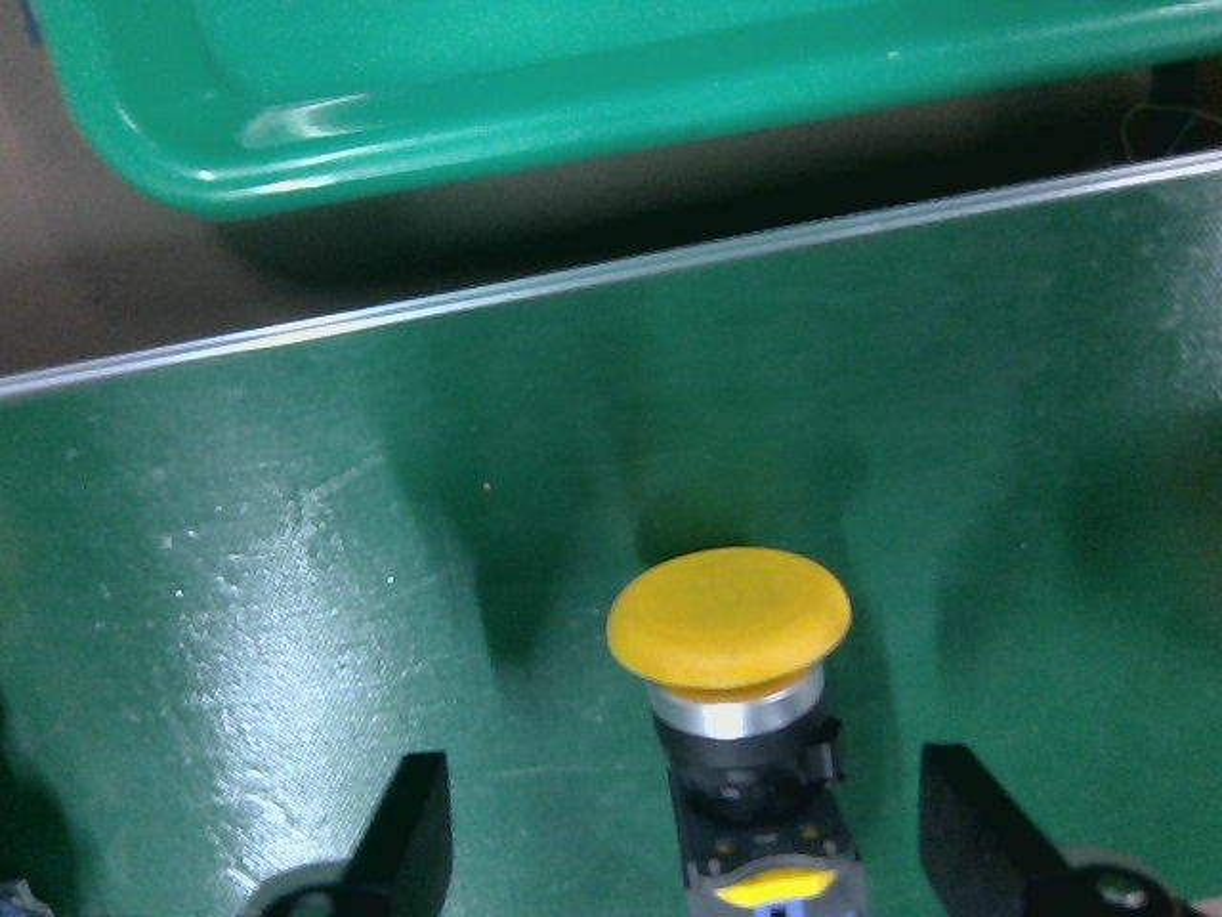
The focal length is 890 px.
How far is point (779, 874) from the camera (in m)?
0.135
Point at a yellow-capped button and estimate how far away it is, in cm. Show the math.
Pixel: (722, 619)
Opposite edges: (612, 650), (844, 592)
Size in pixels = √((844 − 612)² + (650 − 592)²) = 239 px
True size ≈ 3.8 cm
Distance from the camera = focal length × true size ÷ size in pixels = 890 × 3.8 ÷ 239 = 14.2 cm
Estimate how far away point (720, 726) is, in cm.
13.5
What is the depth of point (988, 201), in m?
0.144
